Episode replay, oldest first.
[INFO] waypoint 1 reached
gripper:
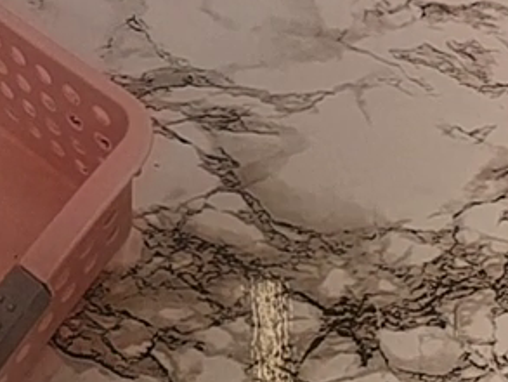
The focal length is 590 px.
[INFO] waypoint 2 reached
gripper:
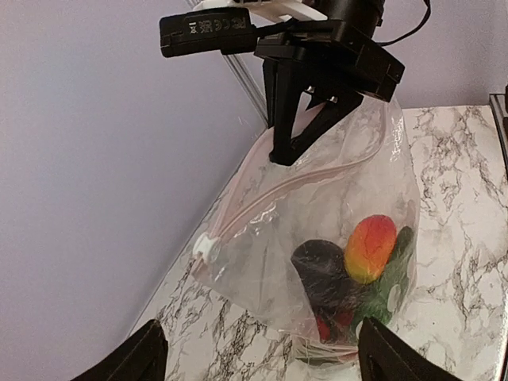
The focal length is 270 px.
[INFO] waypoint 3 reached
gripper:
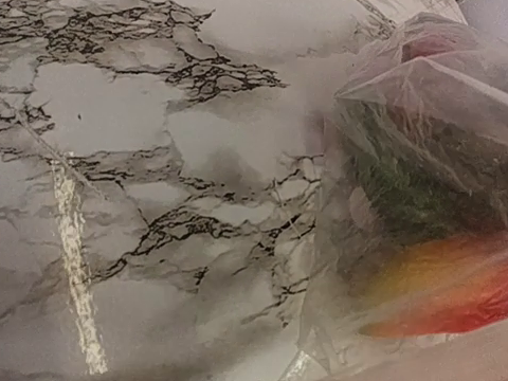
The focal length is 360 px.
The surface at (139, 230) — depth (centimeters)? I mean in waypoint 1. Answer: 25.8 centimetres
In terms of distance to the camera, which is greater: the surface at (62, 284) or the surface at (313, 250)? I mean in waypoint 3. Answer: the surface at (313, 250)
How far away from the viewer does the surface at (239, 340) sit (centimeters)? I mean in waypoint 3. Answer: 13.2 centimetres
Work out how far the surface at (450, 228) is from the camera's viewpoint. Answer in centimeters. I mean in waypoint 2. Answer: 35.6 centimetres
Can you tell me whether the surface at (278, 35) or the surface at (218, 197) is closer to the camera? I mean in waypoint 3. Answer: the surface at (218, 197)
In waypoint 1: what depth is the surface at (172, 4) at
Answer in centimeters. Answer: 32.3 centimetres
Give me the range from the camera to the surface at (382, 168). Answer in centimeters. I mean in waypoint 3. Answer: 19.7 centimetres
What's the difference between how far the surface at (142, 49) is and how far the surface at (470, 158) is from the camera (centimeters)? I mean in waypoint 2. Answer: 17.3 centimetres
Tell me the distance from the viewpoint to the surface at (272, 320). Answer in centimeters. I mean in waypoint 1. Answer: 24.6 centimetres
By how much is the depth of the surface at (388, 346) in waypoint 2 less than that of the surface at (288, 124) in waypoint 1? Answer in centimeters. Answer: 22.7 centimetres
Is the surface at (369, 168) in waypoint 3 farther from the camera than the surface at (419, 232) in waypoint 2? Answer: no
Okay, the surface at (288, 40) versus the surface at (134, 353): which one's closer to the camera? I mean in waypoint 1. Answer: the surface at (134, 353)
